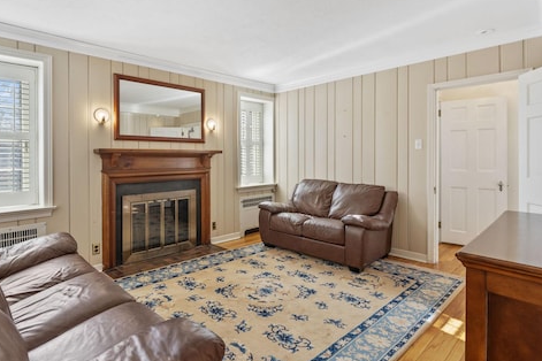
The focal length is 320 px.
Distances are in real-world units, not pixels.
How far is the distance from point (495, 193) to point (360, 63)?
248 cm

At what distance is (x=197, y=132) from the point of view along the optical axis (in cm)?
444

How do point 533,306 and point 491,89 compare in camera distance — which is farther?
point 491,89

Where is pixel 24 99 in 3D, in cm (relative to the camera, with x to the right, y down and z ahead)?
(-246, -81, 310)

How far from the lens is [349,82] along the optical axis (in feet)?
14.7

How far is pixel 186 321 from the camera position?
1205mm

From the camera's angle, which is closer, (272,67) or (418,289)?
(418,289)

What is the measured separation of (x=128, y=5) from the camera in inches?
98.9

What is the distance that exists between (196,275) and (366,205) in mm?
2184

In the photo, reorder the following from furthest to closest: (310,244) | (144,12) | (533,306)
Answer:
(310,244), (144,12), (533,306)

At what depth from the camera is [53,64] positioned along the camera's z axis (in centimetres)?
316

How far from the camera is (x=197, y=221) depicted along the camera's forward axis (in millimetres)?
4447

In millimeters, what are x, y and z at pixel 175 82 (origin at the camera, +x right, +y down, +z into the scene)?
(-1271, -1306, 4181)

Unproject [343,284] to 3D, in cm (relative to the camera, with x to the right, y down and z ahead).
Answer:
(70, 100, 316)

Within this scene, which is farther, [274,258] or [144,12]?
[274,258]

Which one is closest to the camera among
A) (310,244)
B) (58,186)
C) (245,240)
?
(58,186)

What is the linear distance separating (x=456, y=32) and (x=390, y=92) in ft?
3.31

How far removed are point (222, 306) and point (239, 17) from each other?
2476 millimetres

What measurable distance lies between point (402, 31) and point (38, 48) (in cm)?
357

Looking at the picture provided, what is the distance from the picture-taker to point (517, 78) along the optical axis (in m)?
3.22

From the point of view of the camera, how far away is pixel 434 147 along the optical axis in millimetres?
3796

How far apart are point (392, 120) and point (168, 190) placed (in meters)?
3.00

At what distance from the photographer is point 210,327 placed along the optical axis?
2.35m
